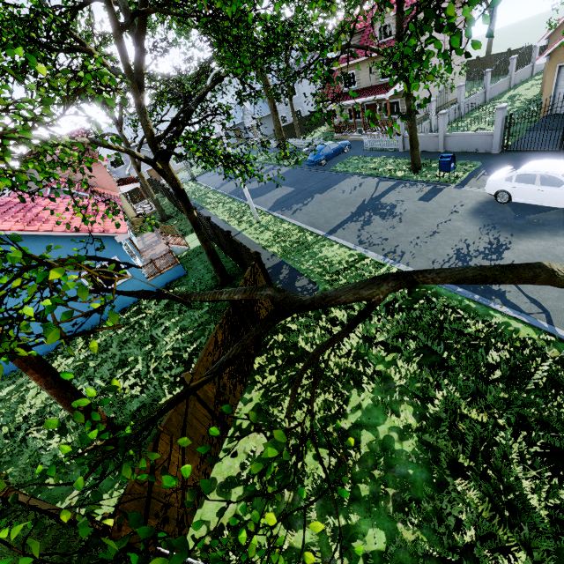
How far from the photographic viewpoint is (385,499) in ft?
19.1

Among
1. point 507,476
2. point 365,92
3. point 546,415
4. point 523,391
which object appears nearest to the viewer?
point 507,476

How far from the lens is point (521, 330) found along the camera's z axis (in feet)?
26.0

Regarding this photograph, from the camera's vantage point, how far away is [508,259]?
33.0 ft

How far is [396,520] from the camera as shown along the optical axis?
552cm

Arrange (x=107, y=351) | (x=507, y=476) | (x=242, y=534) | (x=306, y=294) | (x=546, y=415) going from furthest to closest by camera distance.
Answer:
1. (x=107, y=351)
2. (x=306, y=294)
3. (x=546, y=415)
4. (x=507, y=476)
5. (x=242, y=534)

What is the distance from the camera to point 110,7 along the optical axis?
7.85 meters

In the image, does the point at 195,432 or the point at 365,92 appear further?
the point at 365,92

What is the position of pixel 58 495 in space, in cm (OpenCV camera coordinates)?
(-660, 632, 834)

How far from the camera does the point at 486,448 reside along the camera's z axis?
5.92 meters

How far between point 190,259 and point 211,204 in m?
10.9

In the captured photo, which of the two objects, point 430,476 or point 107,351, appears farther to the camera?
point 107,351

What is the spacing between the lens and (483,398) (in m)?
6.57

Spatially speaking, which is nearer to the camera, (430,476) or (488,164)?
(430,476)

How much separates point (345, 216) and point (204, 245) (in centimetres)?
840

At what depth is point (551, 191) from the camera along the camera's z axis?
36.0ft

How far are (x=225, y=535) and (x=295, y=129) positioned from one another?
39283 millimetres

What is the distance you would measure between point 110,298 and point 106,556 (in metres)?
2.69

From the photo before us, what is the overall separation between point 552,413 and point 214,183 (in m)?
34.9

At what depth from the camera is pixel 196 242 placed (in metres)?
20.5

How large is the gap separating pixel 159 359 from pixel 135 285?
6.21 metres

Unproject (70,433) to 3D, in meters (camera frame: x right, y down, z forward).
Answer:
(-7.59, 5.43, 10.14)

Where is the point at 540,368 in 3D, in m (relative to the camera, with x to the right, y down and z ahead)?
(6.28, 2.11, 6.85)
